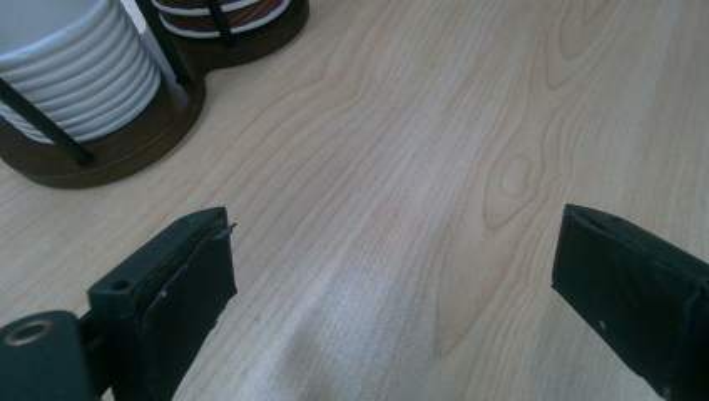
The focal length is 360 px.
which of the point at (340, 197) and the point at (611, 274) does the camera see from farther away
The point at (340, 197)

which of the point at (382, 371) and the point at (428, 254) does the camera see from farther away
The point at (428, 254)

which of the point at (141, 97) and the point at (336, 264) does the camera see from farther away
The point at (141, 97)

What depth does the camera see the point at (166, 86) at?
19.8 centimeters

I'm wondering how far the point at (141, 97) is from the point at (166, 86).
1.8 centimeters

